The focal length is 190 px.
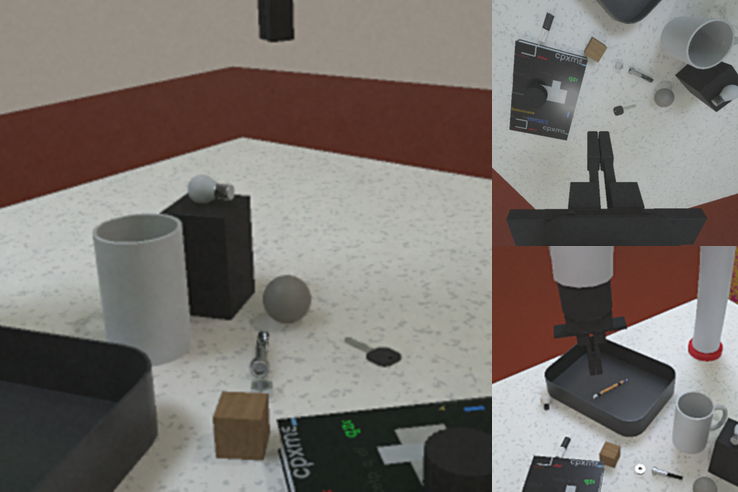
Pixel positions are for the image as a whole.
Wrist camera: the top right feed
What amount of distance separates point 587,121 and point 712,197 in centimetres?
53.7

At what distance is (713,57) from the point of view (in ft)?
1.086

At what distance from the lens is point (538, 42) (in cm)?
34.5

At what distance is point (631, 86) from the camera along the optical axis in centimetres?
42.9

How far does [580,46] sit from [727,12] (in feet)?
0.943

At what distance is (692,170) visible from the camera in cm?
61.2

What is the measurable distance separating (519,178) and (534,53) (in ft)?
1.230

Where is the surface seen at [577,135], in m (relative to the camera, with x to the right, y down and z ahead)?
(-0.100, 0.032, 0.475)

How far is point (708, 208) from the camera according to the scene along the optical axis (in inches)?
78.22

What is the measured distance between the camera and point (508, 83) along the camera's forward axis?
37.5 cm

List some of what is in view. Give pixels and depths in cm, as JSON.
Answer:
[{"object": "nut", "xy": [622, 66], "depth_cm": 39.5}, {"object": "mug", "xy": [702, 42], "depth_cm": 36.8}, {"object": "book", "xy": [557, 85], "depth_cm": 37.2}, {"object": "key", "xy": [621, 109], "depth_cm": 45.3}, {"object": "bolt", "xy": [640, 75], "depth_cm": 40.5}, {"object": "bulb", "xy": [727, 94], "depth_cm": 33.8}]

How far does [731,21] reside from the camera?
0.393m

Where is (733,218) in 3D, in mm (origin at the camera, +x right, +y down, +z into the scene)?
(1216, 991, 2141)

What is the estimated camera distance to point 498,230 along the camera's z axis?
1.726 m
